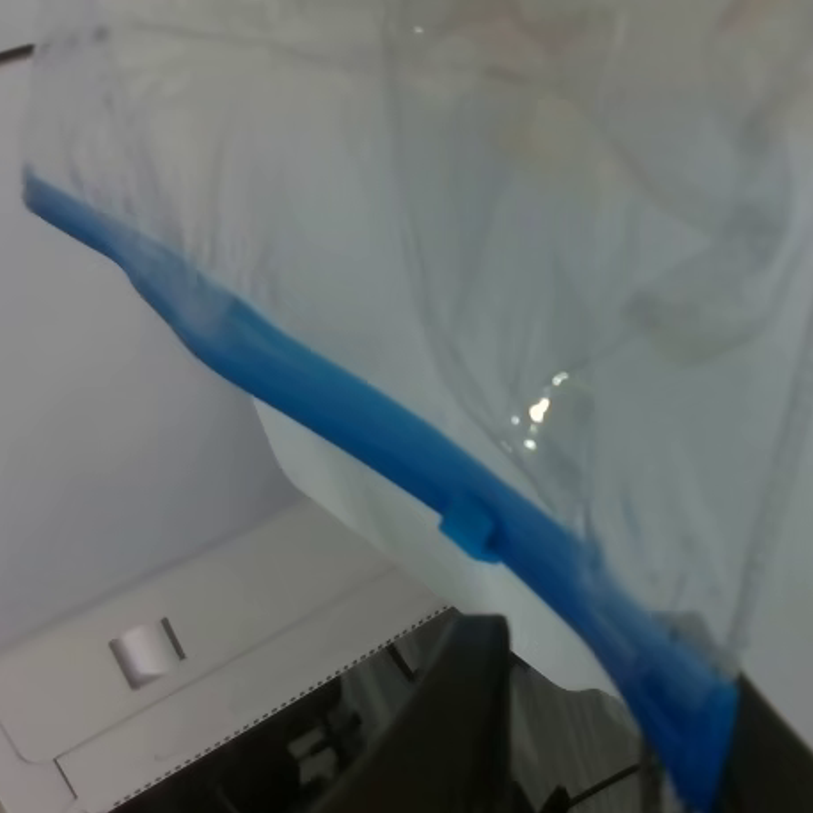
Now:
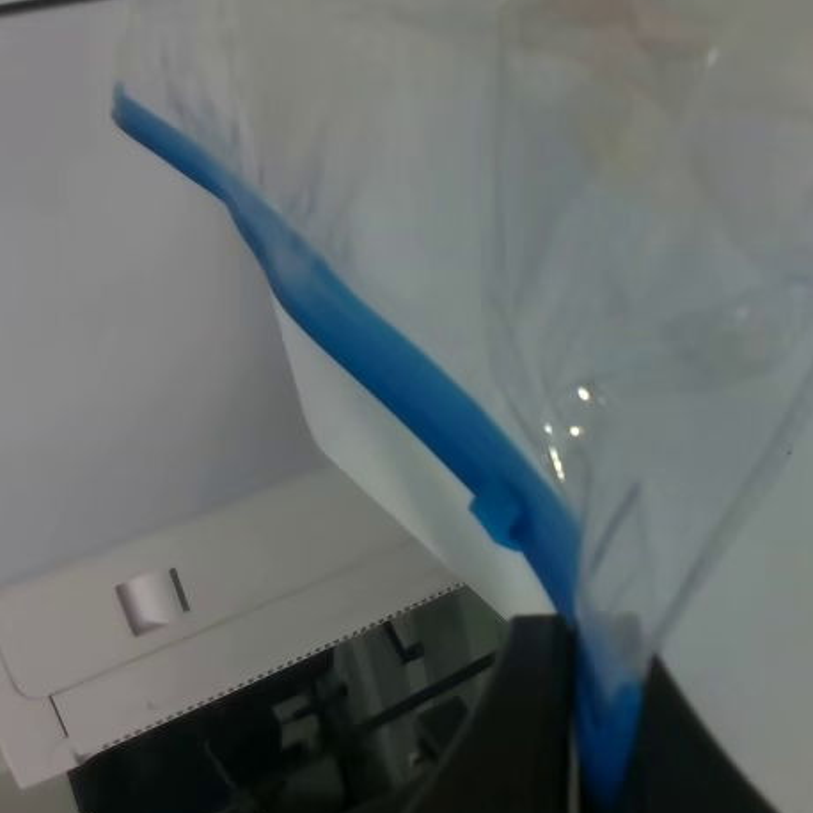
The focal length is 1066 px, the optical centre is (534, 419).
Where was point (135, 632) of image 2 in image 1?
[133, 686]
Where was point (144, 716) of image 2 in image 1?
[152, 769]
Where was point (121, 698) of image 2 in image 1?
[126, 754]
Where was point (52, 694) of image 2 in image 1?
[56, 757]
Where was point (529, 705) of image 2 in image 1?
on the gripper
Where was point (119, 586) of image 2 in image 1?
[112, 642]
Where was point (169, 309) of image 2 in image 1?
[129, 361]
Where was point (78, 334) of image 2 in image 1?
[40, 396]
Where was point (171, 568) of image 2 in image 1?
[162, 619]
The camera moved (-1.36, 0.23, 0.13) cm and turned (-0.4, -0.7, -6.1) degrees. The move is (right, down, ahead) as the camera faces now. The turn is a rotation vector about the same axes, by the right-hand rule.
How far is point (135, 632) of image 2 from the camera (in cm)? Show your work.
Match in image 1: (133, 686)
Lens distortion: small
Corrected for the turn = (133, 686) rotated by (0.4, 0.7, 6.1) degrees = (123, 634)
Shift in x = 123 − 135 = -12 px
Pixels from centre = 123 − 534 = -411 px
Depth = (focal length × move right − pixels from centre × move ahead) ÷ shift = (1066 × (-1.36) − (-411) × 0.13) ÷ (-12) = (-1449.76 − (-53.43)) ÷ (-12) = -1396.33 ÷ (-12) = 116.4 cm
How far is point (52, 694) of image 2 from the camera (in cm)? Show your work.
Match in image 1: (56, 757)
Lens distortion: small
Corrected for the turn = (56, 757) rotated by (0.4, 0.7, 6.1) degrees = (40, 695)
Shift in x = 40 − 52 = -12 px
Pixels from centre = 40 − 534 = -494 px
Depth = (focal length × move right − pixels from centre × move ahead) ÷ shift = (1066 × (-1.36) − (-494) × 0.13) ÷ (-12) = (-1449.76 − (-64.22)) ÷ (-12) = -1385.54 ÷ (-12) = 115.5 cm
